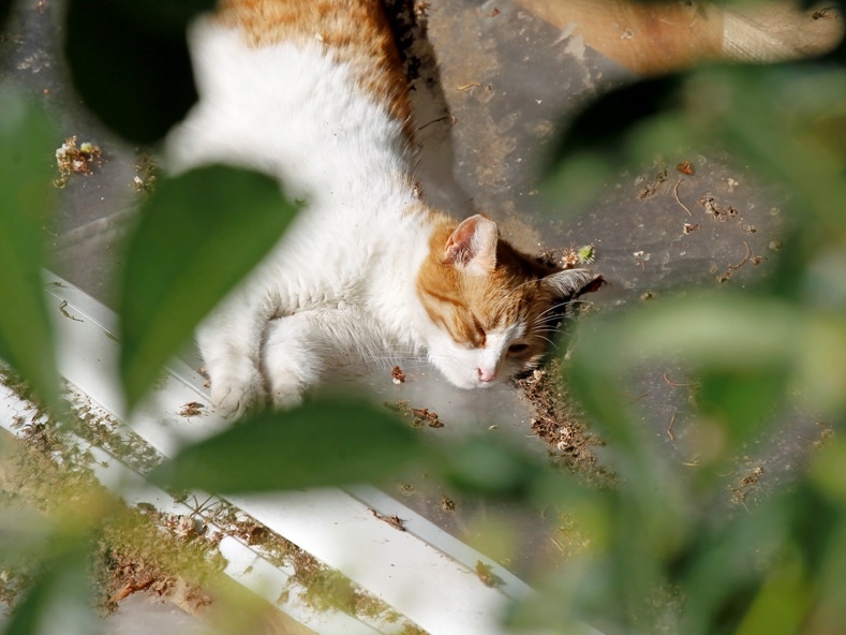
The 3D distance between the spot at pixel <732, 433> and the green leaf at <298, 451> comes to 13.6 centimetres.
The distance of the spot at pixel <257, 427> from the spot at pixel <828, 252> is about 19.2 centimetres.
The estimated depth of the spot at pixel <732, 433> from the camera is 38.8 centimetres.
Looking through the camera, the green leaf at <298, 451> is about 36.7 centimetres away.
The z-distance from the camera to the spot at pixel <191, 231> is 36.9 centimetres.
